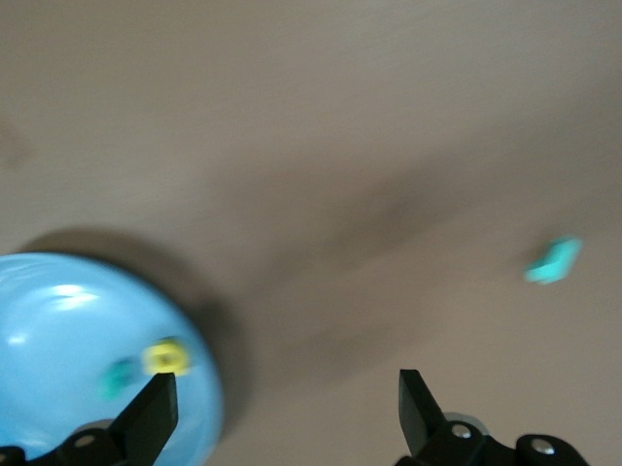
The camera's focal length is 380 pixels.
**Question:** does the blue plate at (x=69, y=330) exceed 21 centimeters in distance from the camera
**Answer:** yes

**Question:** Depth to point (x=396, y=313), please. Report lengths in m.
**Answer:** Depth: 0.236 meters.

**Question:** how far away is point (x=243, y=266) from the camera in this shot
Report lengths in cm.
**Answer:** It's about 23.4 centimeters away.

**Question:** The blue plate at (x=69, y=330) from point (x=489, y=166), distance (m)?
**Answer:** That's roughly 0.289 meters.

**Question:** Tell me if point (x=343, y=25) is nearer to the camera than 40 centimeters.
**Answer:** yes

